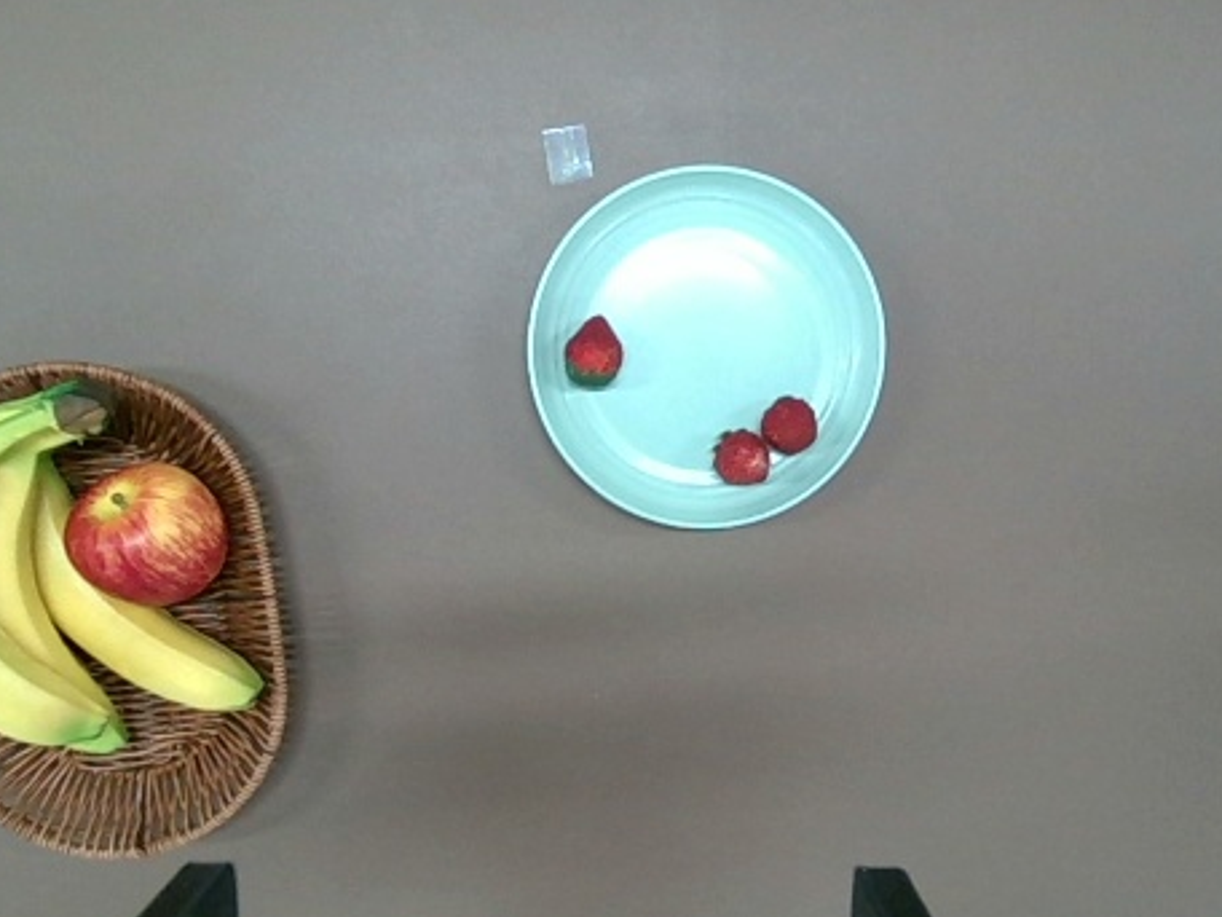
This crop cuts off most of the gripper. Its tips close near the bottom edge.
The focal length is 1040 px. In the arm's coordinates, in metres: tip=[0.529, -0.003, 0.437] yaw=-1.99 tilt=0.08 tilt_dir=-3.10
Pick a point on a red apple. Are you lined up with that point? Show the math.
Red apple: at (143, 532)
Spot straight below the gripper: (569, 483)
Gap right in the picture: about -0.216 m
Gap up in the picture: about -0.010 m
Picture right, in the arm's axes = (cos(yaw), sin(yaw)) = (cos(-1.99), sin(-1.99)) = (-0.407, -0.913)
Picture up, in the arm's axes = (-sin(yaw), cos(yaw)) = (0.913, -0.407)
Move = gap right * picture right + gap up * picture up = -0.216 * (-0.407, -0.913) + (-0.010) * (0.913, -0.407) = (0.079, 0.201) m
New position = tip + move = (0.529, -0.003) + (0.079, 0.201) = (0.608, 0.198) m
Distance to move = sqrt(0.079^2 + 0.201^2) = 0.216 m
Lined up (within 0.02 m)? 0.216 >= 0.02, so no
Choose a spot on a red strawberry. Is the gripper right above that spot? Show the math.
Red strawberry: at (590, 352)
Spot straight below the gripper: (569, 483)
Gap right in the picture: about 0.014 m
Gap up in the picture: about 0.075 m
Picture right, in the arm's axes = (cos(yaw), sin(yaw)) = (cos(-1.99), sin(-1.99)) = (-0.407, -0.913)
Picture up, in the arm's axes = (-sin(yaw), cos(yaw)) = (0.913, -0.407)
Move = gap right * picture right + gap up * picture up = 0.014 * (-0.407, -0.913) + 0.075 * (0.913, -0.407) = (0.063, -0.043) m
New position = tip + move = (0.529, -0.003) + (0.063, -0.043) = (0.592, -0.046) m
Distance to move = sqrt(0.063^2 + (-0.043)^2) = 0.076 m
Lined up (within 0.02 m)? 0.076 >= 0.02, so no
